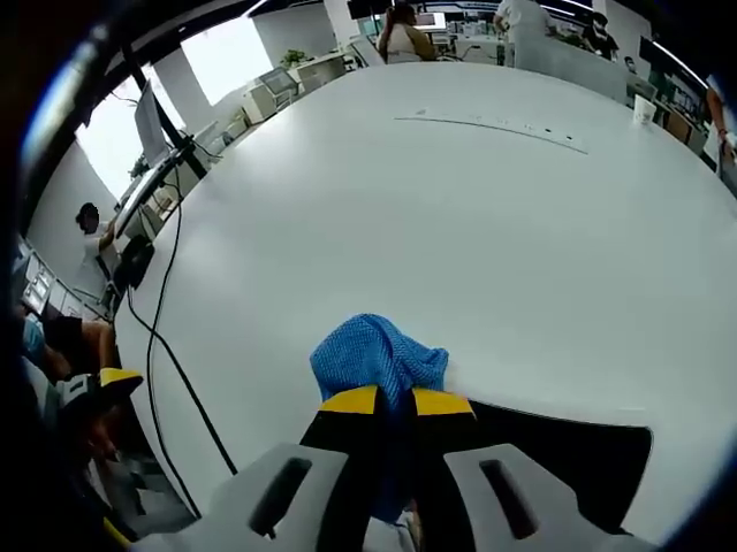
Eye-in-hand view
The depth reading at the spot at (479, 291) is 15.4 cm.
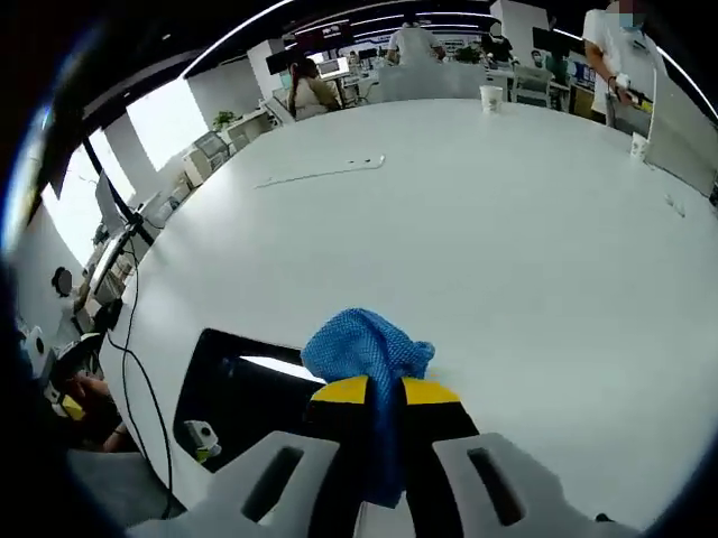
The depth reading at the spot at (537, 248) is 20.7 cm.
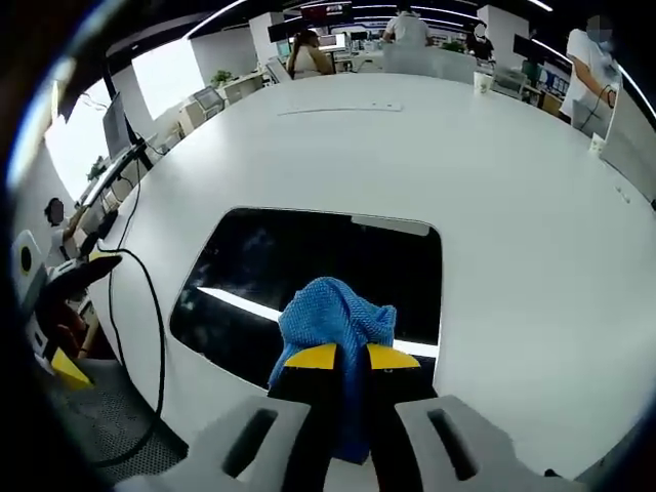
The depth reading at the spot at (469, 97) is 45.0 cm.
